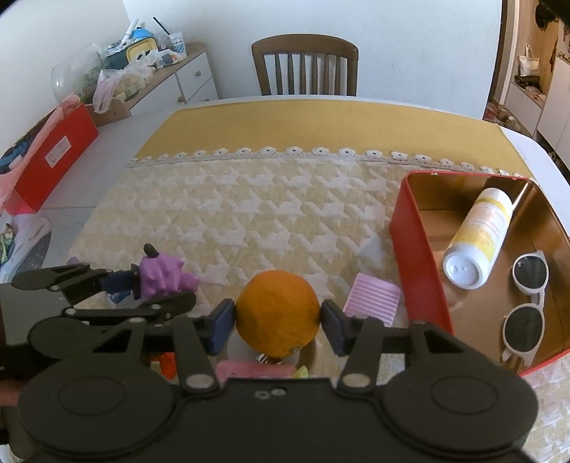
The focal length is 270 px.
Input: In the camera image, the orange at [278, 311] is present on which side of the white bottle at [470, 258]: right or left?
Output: left
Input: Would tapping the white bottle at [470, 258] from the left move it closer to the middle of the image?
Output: no
